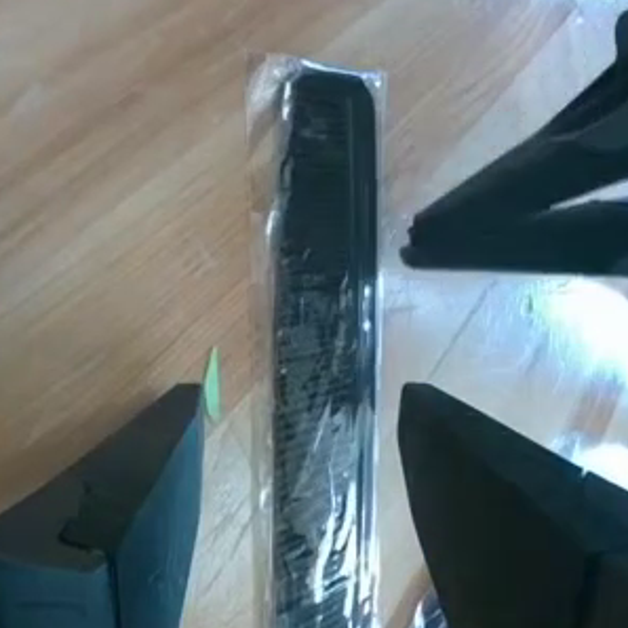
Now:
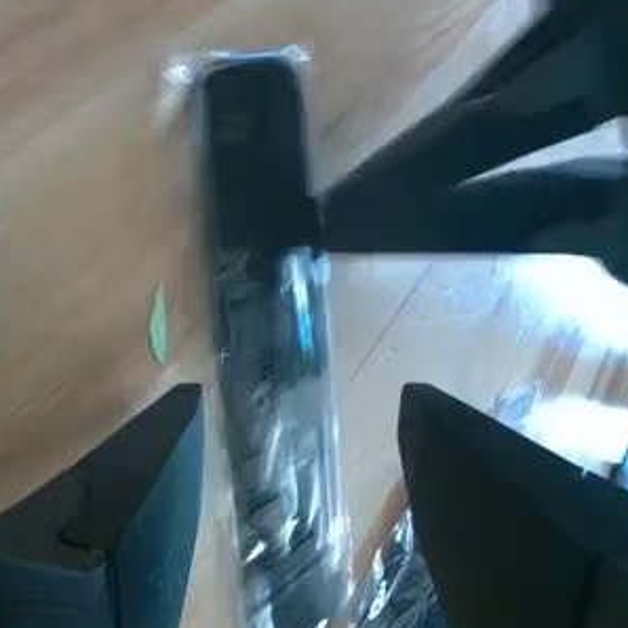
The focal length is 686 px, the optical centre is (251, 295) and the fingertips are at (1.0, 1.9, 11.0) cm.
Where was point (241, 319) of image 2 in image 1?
[295, 367]
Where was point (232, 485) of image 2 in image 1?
[275, 535]
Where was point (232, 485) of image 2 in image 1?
[275, 535]
